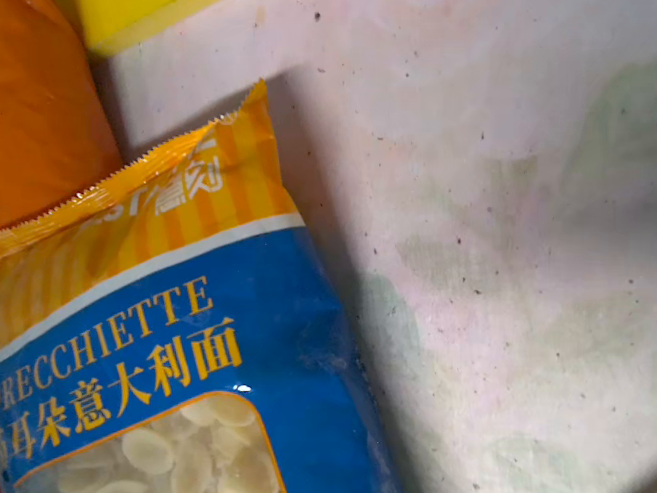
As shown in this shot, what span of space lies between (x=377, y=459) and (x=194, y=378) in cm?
6.7

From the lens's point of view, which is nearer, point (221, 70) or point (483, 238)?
point (483, 238)

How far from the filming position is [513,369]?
16.3cm

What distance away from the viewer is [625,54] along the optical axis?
139mm

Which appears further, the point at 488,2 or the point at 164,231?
the point at 164,231

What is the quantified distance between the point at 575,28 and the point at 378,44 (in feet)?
0.25

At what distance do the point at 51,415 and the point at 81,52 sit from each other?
6.78 inches

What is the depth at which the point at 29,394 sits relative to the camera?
0.719 feet

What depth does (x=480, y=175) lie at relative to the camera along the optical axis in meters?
0.17

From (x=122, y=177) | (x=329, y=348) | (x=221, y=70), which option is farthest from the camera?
(x=221, y=70)

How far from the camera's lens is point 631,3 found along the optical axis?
0.14 metres

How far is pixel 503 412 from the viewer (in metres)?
0.17

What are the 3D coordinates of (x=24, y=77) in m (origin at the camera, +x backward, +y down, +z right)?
(-0.275, -0.070, -0.131)

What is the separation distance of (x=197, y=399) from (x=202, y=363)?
11 mm

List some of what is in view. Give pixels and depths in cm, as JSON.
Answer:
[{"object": "orecchiette bag", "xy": [170, 441], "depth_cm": 18.4}]

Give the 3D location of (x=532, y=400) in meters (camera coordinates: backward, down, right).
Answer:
(-0.158, 0.051, 0.071)

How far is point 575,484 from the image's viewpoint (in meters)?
0.15

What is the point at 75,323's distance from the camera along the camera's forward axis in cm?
20.8
